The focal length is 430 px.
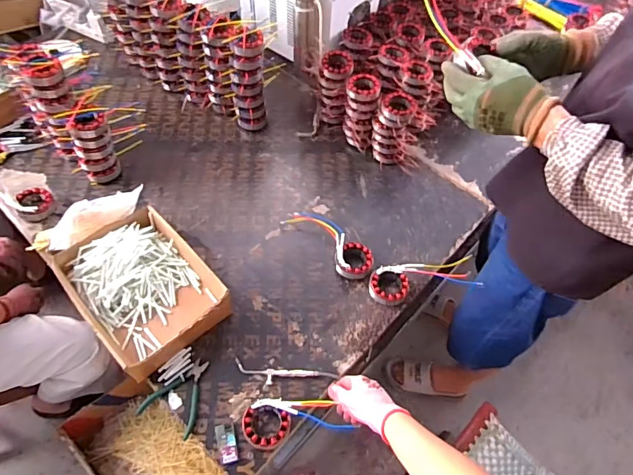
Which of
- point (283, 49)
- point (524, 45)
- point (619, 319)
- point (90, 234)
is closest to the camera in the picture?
point (524, 45)

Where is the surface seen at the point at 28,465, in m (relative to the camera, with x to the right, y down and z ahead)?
(-0.857, 0.678, 1.266)

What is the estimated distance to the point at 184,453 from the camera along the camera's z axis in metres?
1.096

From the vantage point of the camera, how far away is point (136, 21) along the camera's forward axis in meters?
1.224

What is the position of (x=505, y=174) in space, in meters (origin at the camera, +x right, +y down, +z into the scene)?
(0.352, -0.117, 0.816)

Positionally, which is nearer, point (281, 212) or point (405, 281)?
point (405, 281)

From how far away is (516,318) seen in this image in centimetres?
89.6

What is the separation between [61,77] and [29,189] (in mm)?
283

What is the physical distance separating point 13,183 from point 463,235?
1133mm

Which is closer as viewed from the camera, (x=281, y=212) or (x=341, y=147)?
(x=281, y=212)

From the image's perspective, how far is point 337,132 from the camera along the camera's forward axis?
4.281ft

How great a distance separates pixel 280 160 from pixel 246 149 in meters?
0.112

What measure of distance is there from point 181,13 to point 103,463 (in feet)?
3.842

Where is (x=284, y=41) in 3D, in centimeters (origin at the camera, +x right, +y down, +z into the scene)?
(-9.7, -59.2, 132.8)

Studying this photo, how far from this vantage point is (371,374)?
4.470 feet

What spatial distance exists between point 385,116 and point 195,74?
22.23 inches

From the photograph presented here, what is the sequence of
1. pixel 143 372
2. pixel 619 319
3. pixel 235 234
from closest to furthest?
pixel 143 372
pixel 235 234
pixel 619 319

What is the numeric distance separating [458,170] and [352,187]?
309 millimetres

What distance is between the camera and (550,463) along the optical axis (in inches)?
51.42

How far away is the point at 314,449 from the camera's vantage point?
4.270 ft

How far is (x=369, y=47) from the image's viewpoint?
1.259 m

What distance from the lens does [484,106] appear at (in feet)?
2.089

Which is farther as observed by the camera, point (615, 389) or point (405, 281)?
point (615, 389)
